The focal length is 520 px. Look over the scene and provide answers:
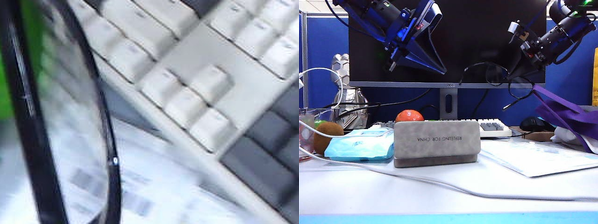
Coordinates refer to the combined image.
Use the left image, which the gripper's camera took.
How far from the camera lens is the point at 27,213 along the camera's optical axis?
0.291 metres

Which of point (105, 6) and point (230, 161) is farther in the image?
point (105, 6)

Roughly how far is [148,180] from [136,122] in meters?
0.040

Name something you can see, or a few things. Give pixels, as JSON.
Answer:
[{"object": "glasses", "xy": [58, 153]}]

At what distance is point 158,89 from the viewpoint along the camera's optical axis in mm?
287

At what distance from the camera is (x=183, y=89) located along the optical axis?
28.8 cm

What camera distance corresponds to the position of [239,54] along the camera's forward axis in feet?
0.949

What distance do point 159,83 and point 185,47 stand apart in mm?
27

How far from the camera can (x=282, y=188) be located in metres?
0.255

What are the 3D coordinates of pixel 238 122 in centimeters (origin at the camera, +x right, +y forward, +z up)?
(4.7, 27.6, -0.5)

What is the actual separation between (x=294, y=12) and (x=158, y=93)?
9.0cm

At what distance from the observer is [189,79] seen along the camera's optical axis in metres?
0.288

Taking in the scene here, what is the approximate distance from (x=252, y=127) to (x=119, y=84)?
0.262 feet

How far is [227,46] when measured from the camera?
0.961ft

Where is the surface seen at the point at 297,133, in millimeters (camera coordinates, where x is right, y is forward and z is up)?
(75, 266, -11)

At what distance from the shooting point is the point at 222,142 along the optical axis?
0.274m
